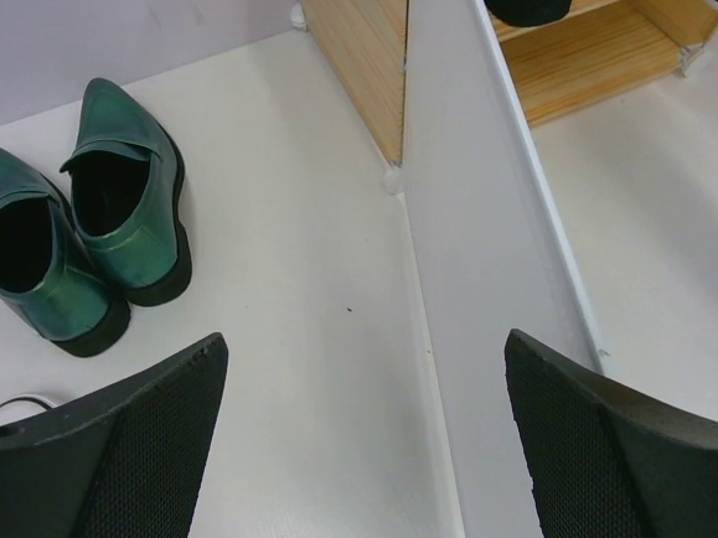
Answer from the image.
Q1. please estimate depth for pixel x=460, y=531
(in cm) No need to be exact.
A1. Depth: 39cm.

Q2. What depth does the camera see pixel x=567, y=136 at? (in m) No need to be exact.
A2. Approximately 0.57m.

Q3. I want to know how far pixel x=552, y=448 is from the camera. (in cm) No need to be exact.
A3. It's roughly 11cm from the lens.

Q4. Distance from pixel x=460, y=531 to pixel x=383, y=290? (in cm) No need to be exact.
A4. About 23cm apart.

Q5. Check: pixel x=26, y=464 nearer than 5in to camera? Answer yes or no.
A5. Yes

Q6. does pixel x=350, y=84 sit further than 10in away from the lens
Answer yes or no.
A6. Yes

